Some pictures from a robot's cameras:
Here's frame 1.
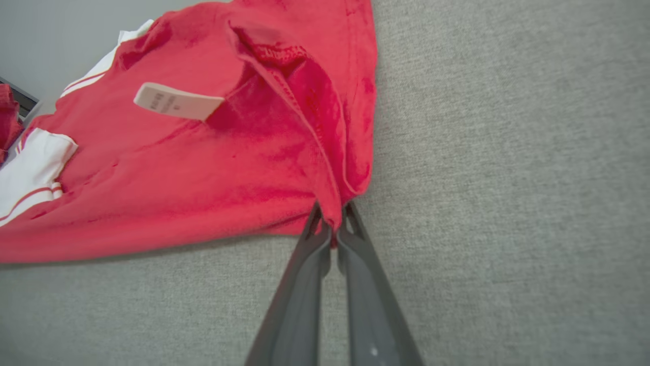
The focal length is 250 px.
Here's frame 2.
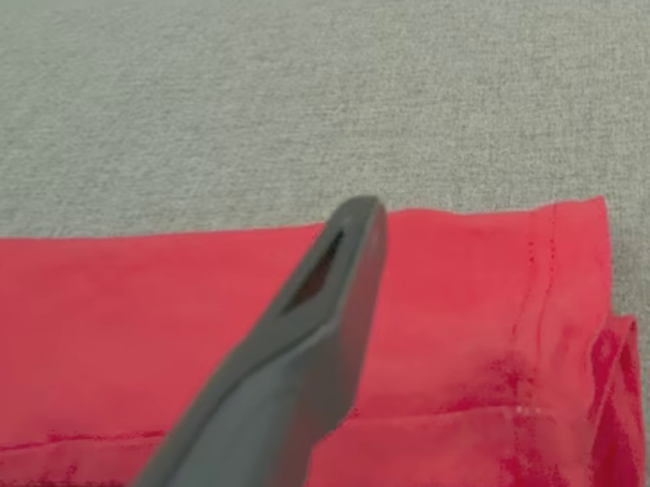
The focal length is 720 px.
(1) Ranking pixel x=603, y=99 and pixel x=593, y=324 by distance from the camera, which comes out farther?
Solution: pixel x=603, y=99
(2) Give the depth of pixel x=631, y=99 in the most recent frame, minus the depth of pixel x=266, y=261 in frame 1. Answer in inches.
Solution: 3.7 in
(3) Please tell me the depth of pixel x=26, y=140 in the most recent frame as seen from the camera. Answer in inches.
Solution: approx. 12.1 in
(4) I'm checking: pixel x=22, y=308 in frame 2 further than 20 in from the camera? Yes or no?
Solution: no
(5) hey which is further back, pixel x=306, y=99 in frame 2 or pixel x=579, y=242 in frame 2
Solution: pixel x=306, y=99 in frame 2
